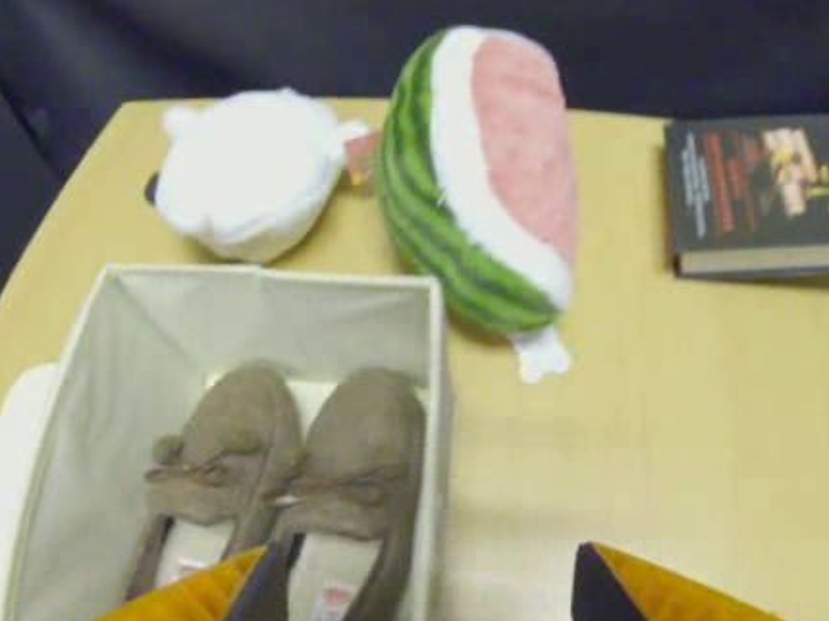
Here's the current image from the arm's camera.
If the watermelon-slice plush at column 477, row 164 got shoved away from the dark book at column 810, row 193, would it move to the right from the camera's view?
No.
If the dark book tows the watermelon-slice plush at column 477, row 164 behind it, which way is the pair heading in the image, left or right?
Right.
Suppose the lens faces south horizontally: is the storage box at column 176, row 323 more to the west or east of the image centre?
East.
